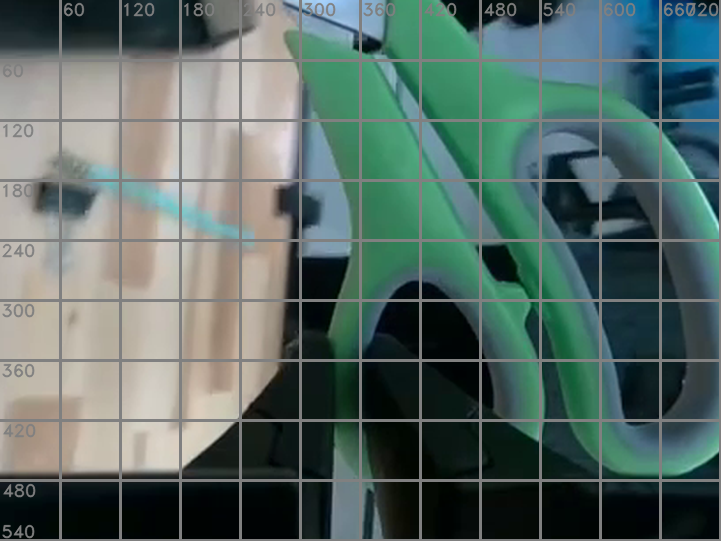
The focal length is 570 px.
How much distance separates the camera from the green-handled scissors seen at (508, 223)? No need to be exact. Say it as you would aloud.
twelve centimetres
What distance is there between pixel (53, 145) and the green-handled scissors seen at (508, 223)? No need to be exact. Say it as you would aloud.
thirty-one centimetres
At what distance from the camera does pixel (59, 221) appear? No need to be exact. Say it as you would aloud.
thirty-three centimetres
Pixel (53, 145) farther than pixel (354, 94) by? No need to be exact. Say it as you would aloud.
twenty-two centimetres
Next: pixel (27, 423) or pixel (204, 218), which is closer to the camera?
pixel (27, 423)
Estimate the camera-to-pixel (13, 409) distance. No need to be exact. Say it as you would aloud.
thirty-one centimetres
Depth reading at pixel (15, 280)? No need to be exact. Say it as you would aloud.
thirty-one centimetres
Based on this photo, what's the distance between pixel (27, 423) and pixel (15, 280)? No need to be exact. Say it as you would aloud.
eight centimetres
